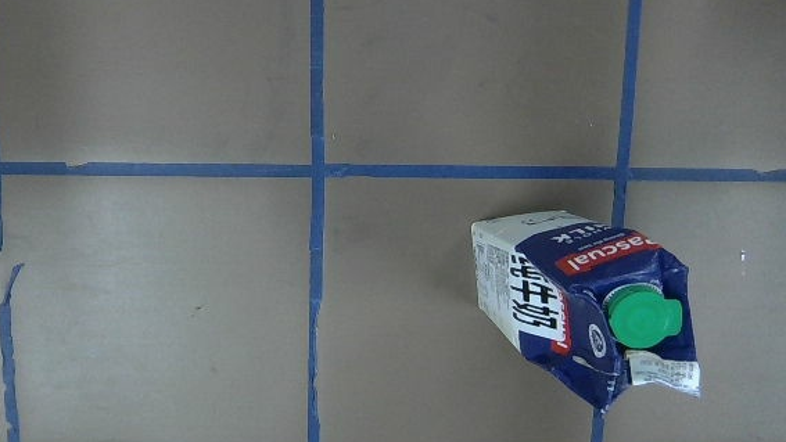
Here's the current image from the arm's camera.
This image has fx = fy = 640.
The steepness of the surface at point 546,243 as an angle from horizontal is 86°.
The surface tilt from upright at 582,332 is 12°.
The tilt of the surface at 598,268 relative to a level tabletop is 68°.
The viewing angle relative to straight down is 11°.
